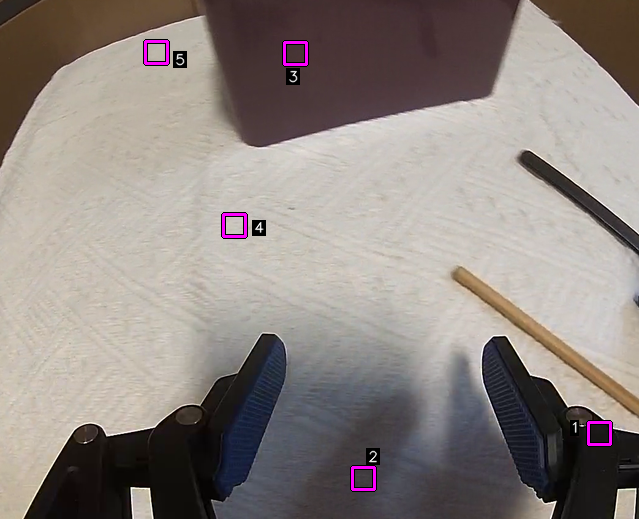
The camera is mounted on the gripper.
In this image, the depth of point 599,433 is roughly 0.059 m.
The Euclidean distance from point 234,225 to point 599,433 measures 0.172 m.
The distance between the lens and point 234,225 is 0.185 m.
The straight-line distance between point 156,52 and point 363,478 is 0.368 m.
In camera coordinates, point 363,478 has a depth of 0.123 m.
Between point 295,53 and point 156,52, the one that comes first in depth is point 295,53.
